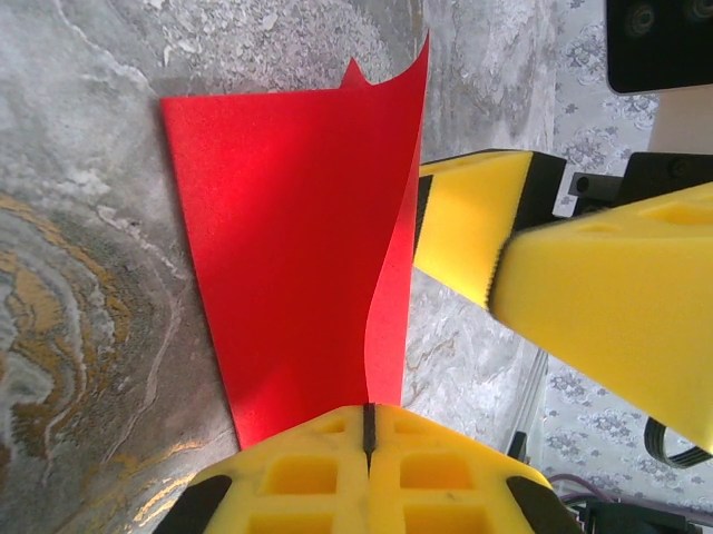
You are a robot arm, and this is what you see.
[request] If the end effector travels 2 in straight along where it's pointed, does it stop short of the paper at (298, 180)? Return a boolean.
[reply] False
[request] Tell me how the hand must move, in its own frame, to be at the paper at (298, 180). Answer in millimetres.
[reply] It's 16 mm left, 47 mm up and 29 mm forward.
